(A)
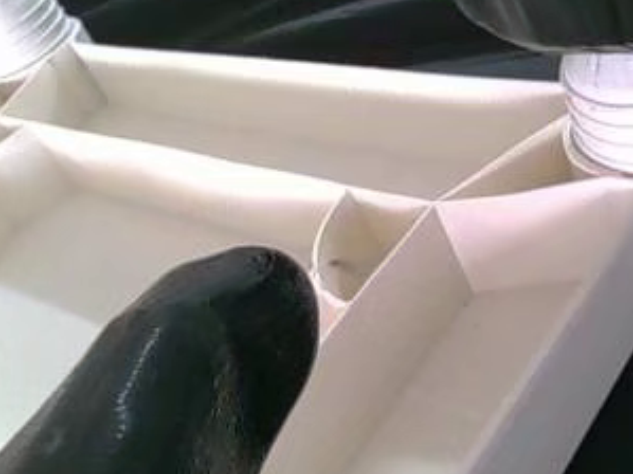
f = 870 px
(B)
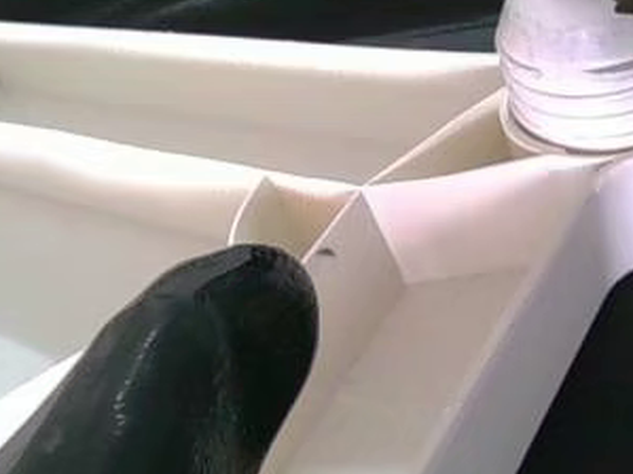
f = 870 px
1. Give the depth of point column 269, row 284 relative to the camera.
9.0cm
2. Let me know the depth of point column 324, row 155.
25.3cm
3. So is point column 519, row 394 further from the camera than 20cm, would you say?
no
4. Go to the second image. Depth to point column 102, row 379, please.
7.1cm
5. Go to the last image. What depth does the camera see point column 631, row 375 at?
17.7cm
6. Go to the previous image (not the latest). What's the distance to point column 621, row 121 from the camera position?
17.9cm
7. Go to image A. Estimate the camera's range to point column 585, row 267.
19.3cm
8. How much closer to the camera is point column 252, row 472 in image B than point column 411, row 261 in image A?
11.9cm
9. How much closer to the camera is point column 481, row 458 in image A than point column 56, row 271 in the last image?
10.2cm
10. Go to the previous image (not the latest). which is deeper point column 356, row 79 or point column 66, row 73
point column 66, row 73
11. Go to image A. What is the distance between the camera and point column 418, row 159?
26.4cm
